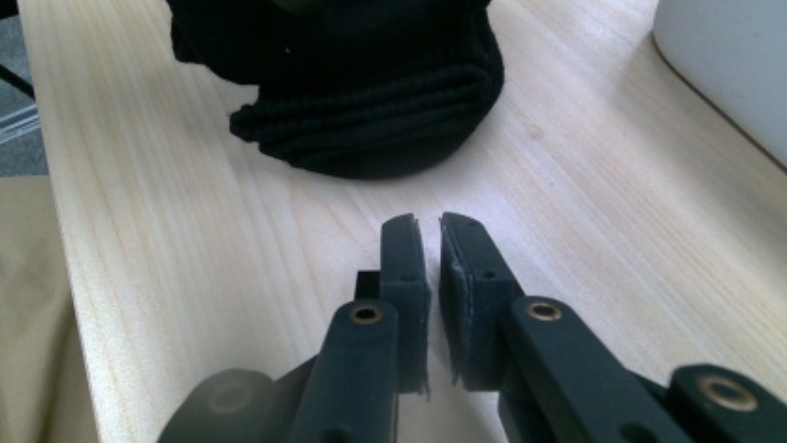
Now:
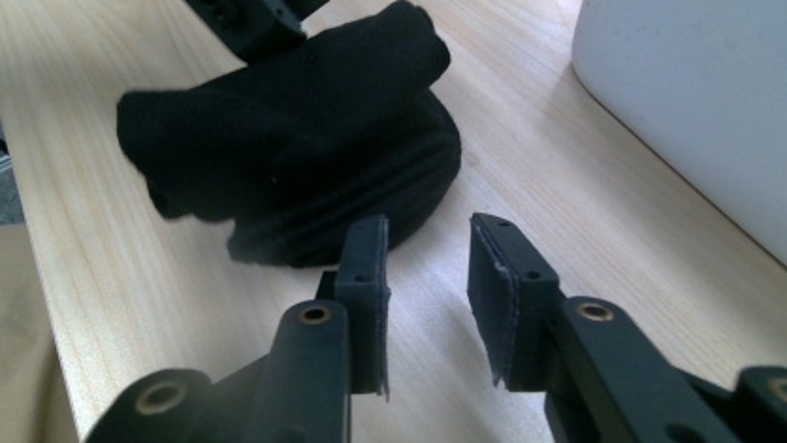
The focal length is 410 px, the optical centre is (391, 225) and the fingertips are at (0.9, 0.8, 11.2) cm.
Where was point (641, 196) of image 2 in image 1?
[729, 185]
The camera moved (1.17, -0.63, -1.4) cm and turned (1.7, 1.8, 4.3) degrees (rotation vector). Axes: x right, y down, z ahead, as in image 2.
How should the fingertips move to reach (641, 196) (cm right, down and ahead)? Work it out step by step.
Match in image 1: (729, 185)
Lens distortion: small
Without the rotation = (729, 185) rotated by (-1.7, -1.8, -4.3) degrees = (704, 174)
Shift in x = 704 - 641 = 63 px
Pixels from centre = 704 - 391 = 313 px
Depth = (focal length * move right - pixels from centre * move ahead) / shift = (410 * 1.17 - 313 * (-1.4)) / 63 = (479.7 - (-438.2)) / 63 = 917.9 / 63 = 14.6 cm
Right of the camera = (x - centre x) * depth / focal length = (641 - 391) * 14.6 / 410 = 8.9 cm
Down from the camera = (y - centre y) * depth / focal length = (196 - 225) * 14.6 / 410 = -1.0 cm
Offset = (right, down, depth) - fingertips = (8.9, -1.0, 14.6) - (0.9, 0.8, 11.2) = (8.0, -1.8, 3.4) cm
Is that point where the fingertips would close? no
